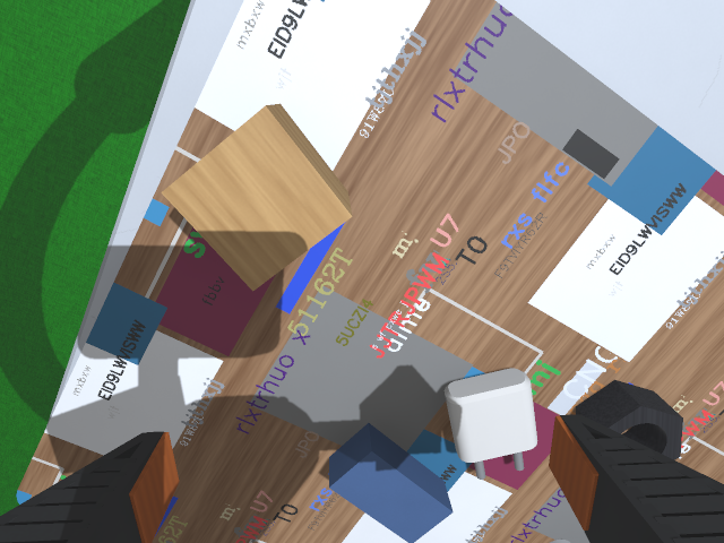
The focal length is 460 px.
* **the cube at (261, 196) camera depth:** 14.0 cm.
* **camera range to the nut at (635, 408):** 20.3 cm.
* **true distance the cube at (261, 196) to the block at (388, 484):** 14.5 cm.
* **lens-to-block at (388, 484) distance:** 21.0 cm.
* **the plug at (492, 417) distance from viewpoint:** 20.4 cm.
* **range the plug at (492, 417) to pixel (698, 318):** 10.6 cm.
